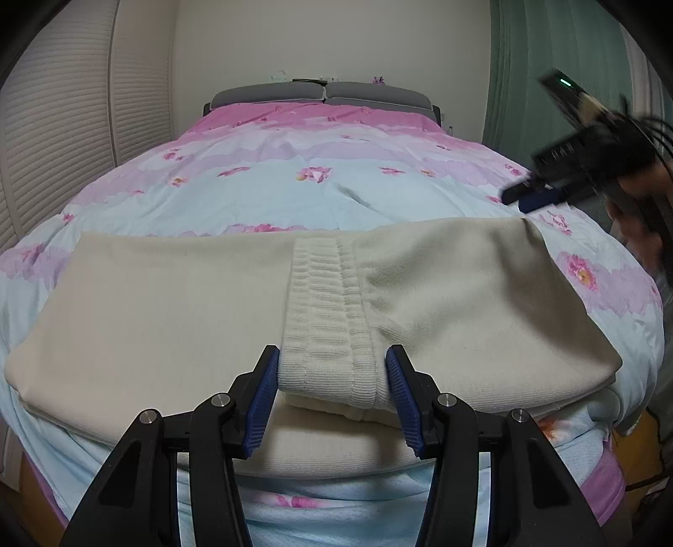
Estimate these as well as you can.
What's the depth of the spot at (168, 303) in this frame? Roughly is fine.
Answer: 8 inches
Can you tell if the bed at (295, 185) is closer to the camera than the point at (283, 465)?
Answer: no
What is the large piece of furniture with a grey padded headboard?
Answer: It is a bed.
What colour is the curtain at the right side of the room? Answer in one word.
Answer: Green
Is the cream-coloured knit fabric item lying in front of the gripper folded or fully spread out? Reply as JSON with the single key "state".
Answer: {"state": "folded"}
